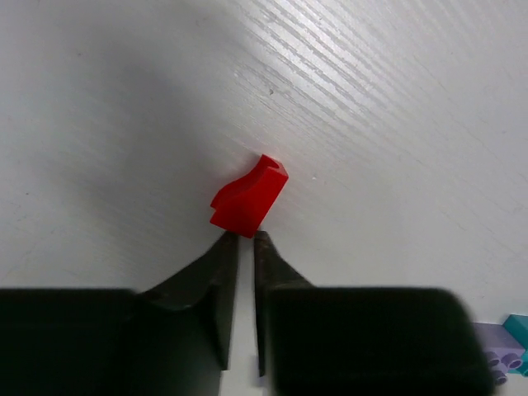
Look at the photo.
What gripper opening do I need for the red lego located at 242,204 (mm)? 20 mm
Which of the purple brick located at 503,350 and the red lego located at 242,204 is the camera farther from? the purple brick
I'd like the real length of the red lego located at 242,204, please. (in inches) 1.4 in
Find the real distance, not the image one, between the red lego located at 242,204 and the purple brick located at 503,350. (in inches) 7.3 in
